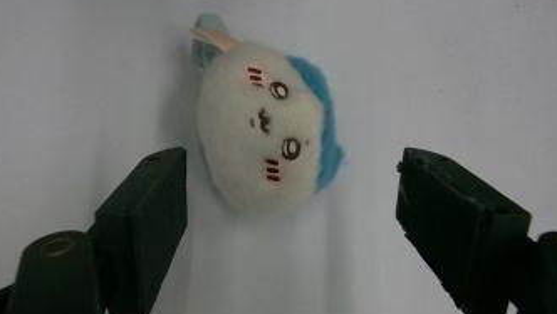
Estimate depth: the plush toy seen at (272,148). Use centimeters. ~12.0 centimeters.
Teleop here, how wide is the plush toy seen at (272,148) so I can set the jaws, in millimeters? ~50 millimeters.
